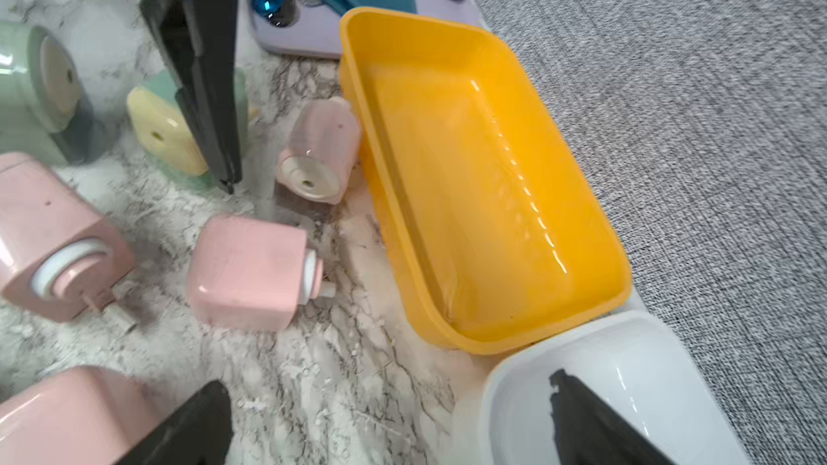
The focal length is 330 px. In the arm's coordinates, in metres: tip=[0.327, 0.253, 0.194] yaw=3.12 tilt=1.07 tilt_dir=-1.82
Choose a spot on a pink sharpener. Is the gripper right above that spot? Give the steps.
Pink sharpener: pixel (256, 272)
Going straight down, the gripper lands at: (295, 420)
Error right in the image ≈ -0.047 m
Error up in the image ≈ 0.069 m
Image right, in the arm's axes = (cos(yaw), sin(yaw)) = (cos(3.12), sin(3.12)) = (-1.000, 0.022)
Image up, in the arm's axes = (-sin(yaw), cos(yaw)) = (-0.022, -1.000)
Move = error right × image right + error up × image up = -0.047 × (-1.000, 0.022) + 0.069 × (-0.022, -1.000) = (0.045, -0.070) m
Goal = tip + move = (0.327, 0.253) + (0.045, -0.070) = (0.372, 0.183) m
Distance to move = √(0.045² + (-0.070)²) = 0.083 m
Lined up (within 0.02 m)? 0.083 ≥ 0.02, so no
